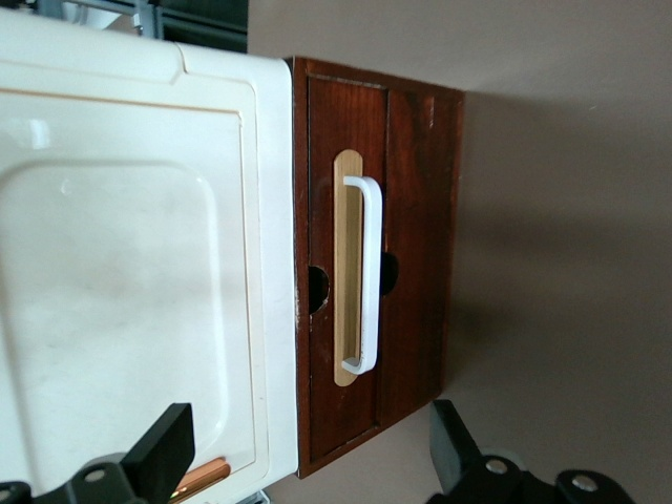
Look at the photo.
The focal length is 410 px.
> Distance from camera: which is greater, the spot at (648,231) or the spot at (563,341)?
Of the spot at (648,231) and the spot at (563,341), the more distant from the viewpoint is the spot at (563,341).
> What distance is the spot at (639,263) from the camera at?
The camera is separated from the spot at (639,263) by 31.1 cm.
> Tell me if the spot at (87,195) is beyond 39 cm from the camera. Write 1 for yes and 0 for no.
0
